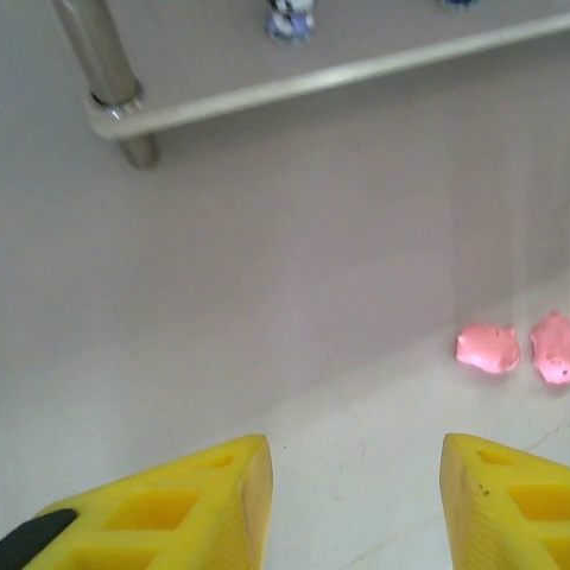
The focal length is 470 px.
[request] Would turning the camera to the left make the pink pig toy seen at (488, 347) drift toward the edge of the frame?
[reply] Yes
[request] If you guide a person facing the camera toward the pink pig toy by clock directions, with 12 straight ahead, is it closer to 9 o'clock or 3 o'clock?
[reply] 9 o'clock
